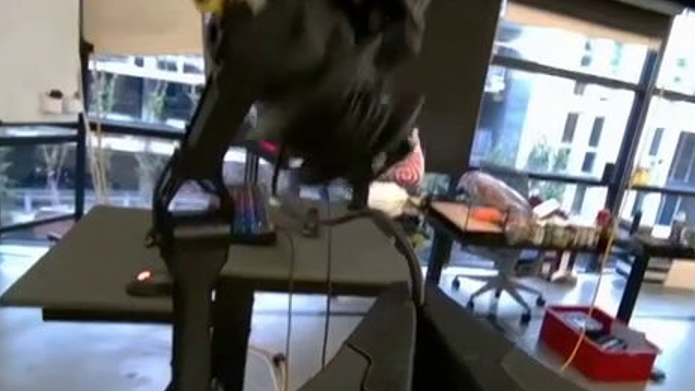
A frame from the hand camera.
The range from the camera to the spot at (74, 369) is 2.08 meters.
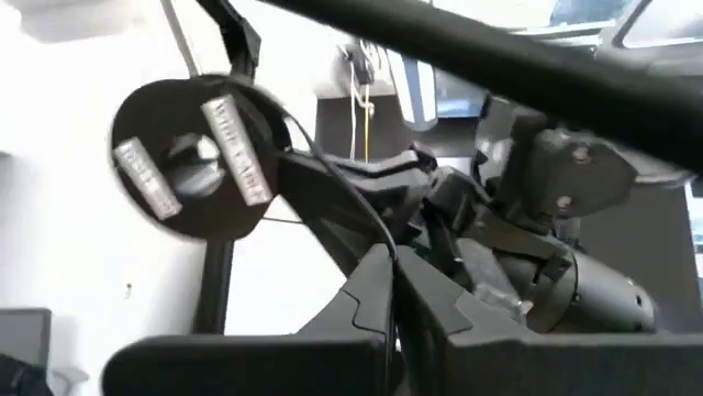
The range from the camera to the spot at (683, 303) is 2.67 meters.
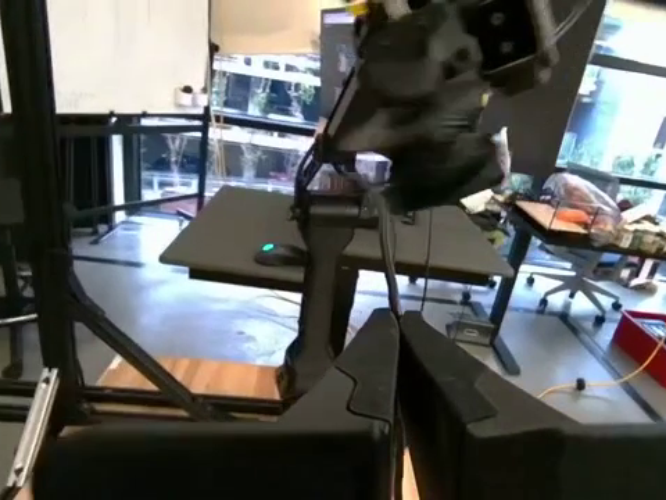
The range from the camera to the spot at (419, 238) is 1.09 meters.
